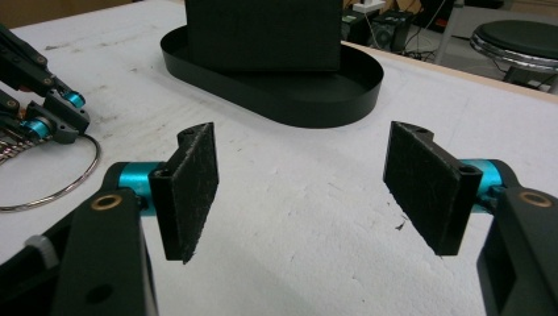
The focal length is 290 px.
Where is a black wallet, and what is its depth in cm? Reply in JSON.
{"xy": [250, 36], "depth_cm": 34.2}
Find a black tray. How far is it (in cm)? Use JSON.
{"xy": [287, 102], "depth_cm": 26.4}
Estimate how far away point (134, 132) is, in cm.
27.1
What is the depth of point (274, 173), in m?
0.231
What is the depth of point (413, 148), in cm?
9.6
